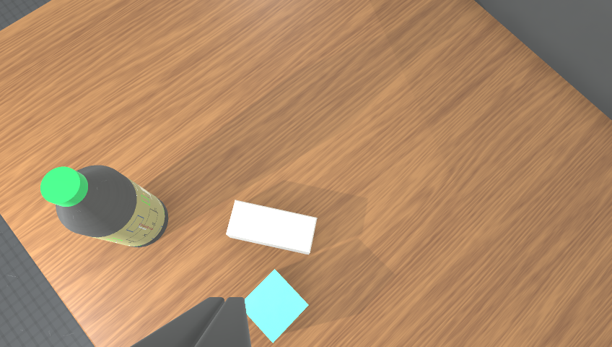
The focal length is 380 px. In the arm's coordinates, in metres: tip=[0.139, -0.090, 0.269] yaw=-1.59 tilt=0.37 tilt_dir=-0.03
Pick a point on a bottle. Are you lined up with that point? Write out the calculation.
Bottle: at (105, 205)
Spot straight below the gripper: (266, 295)
Offset right in the image ≈ -0.138 m
Offset up in the image ≈ 0.077 m
Image right, in the arm's axes = (cos(yaw), sin(yaw)) = (cos(-1.59), sin(-1.59)) = (-0.019, -1.000)
Image up, in the arm's axes = (-sin(yaw), cos(yaw)) = (1.000, -0.019)
Move = offset right × image right + offset up × image up = -0.138 × (-0.019, -1.000) + 0.077 × (1.000, -0.019) = (0.080, 0.137) m
New position = tip + move = (0.139, -0.090) + (0.080, 0.137) = (0.219, 0.047) m
Distance to move = √(0.080² + 0.137²) = 0.159 m
Lined up (within 0.02 m)? 0.159 ≥ 0.02, so no
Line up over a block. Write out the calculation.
Block: at (271, 227)
Spot straight below the gripper: (266, 295)
Offset right in the image ≈ 0.003 m
Offset up in the image ≈ 0.074 m
Image right, in the arm's axes = (cos(yaw), sin(yaw)) = (cos(-1.59), sin(-1.59)) = (-0.019, -1.000)
Image up, in the arm's axes = (-sin(yaw), cos(yaw)) = (1.000, -0.019)
Move = offset right × image right + offset up × image up = 0.003 × (-0.019, -1.000) + 0.074 × (1.000, -0.019) = (0.074, -0.004) m
New position = tip + move = (0.139, -0.090) + (0.074, -0.004) = (0.213, -0.094) m
Distance to move = √(0.074² + (-0.004)²) = 0.074 m
Already lined up (within 0.02 m)? 0.074 ≥ 0.02, so no
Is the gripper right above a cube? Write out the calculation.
Cube: at (274, 305)
Spot straight below the gripper: (266, 295)
Offset right in the image ≈ 0.008 m
Offset up in the image ≈ -0.010 m
Image right, in the arm's axes = (cos(yaw), sin(yaw)) = (cos(-1.59), sin(-1.59)) = (-0.019, -1.000)
Image up, in the arm's axes = (-sin(yaw), cos(yaw)) = (1.000, -0.019)
Move = offset right × image right + offset up × image up = 0.008 × (-0.019, -1.000) + (-0.010) × (1.000, -0.019) = (-0.010, -0.008) m
New position = tip + move = (0.139, -0.090) + (-0.010, -0.008) = (0.129, -0.098) m
Distance to move = √((-0.010)² + (-0.008)²) = 0.013 m
Lined up (within 0.02 m)? 0.013 < 0.02, so yes
